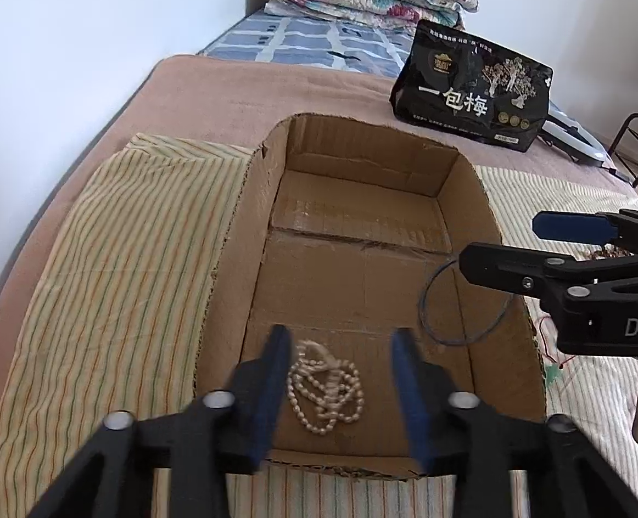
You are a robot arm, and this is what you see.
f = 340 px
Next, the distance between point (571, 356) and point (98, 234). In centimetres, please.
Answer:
40.9 cm
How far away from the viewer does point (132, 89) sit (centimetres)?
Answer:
40.2 cm
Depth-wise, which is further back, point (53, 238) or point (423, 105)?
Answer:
point (423, 105)
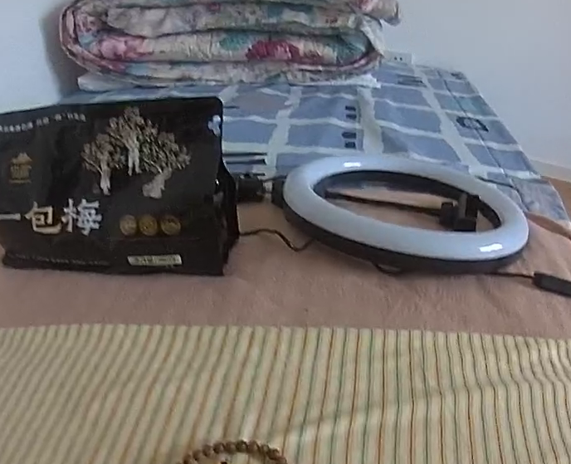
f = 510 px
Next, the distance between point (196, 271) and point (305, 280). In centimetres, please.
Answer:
9.2 cm
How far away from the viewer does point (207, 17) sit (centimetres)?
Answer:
107.2 cm
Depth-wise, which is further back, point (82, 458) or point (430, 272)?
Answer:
point (430, 272)
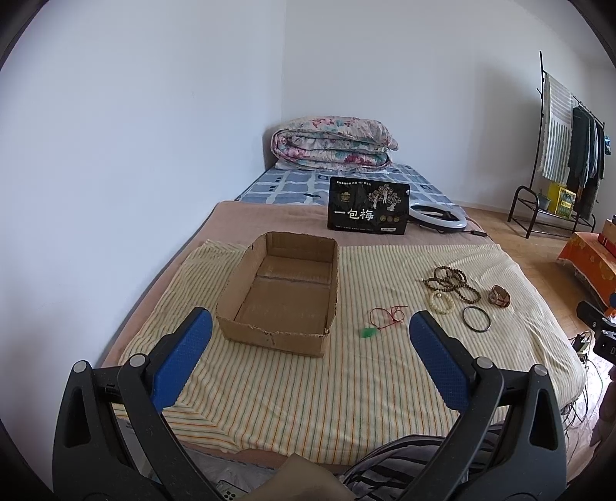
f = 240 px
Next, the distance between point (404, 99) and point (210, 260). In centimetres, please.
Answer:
177.1 cm
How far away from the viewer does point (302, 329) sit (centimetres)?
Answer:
36.9 cm
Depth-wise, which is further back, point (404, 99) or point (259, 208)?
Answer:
point (404, 99)
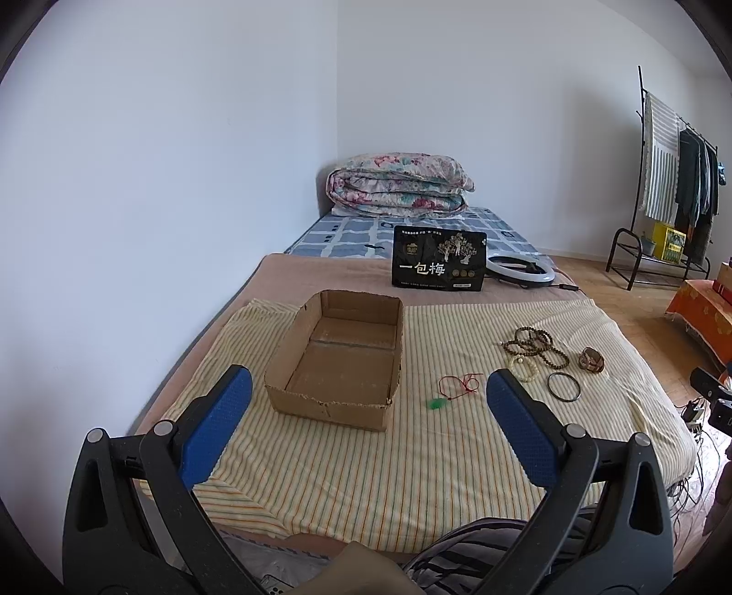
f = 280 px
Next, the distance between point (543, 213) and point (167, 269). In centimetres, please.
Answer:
217.8 cm
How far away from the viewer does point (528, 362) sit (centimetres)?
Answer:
43.6 cm
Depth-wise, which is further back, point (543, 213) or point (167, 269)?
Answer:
point (543, 213)
